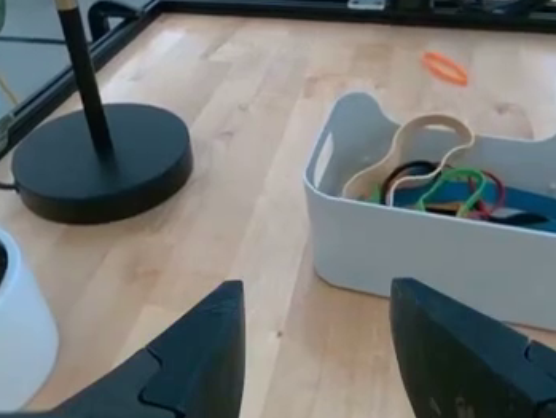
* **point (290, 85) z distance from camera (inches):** 22.9
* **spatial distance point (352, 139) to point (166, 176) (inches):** 6.0
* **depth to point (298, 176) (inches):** 17.8
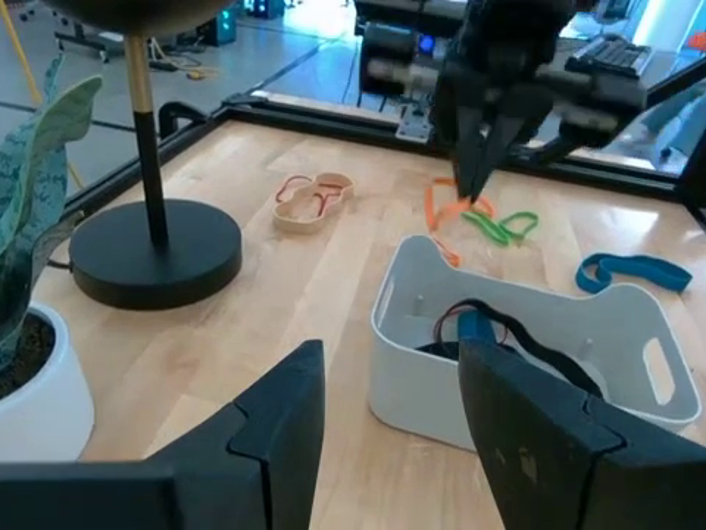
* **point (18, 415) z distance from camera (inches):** 9.4
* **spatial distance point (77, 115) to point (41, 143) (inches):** 0.6
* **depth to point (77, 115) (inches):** 6.5
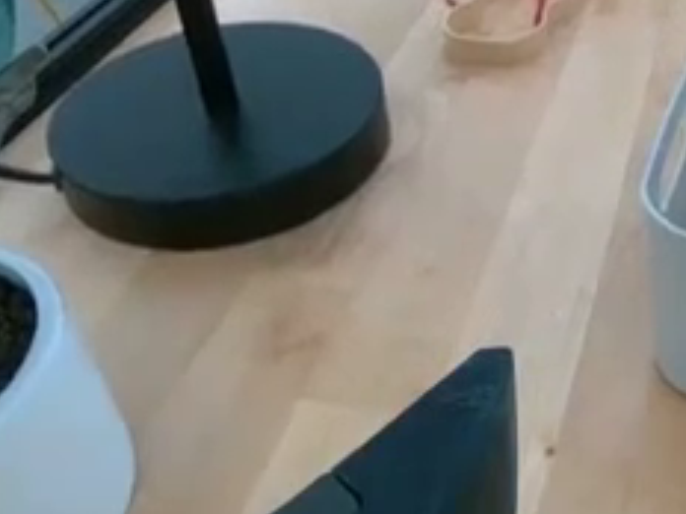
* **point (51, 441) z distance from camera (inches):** 11.7
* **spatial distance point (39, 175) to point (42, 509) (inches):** 8.2
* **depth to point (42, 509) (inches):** 11.9
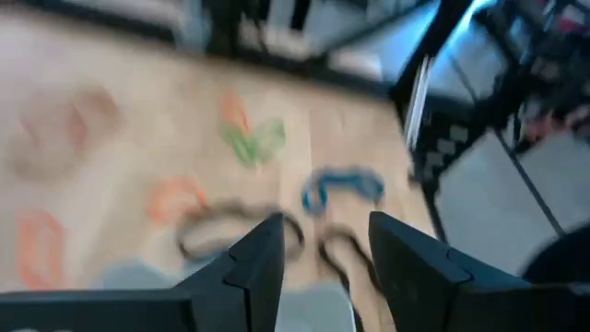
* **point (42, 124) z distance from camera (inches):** 14.6
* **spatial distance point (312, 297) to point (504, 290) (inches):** 9.3
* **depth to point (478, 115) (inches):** 26.3
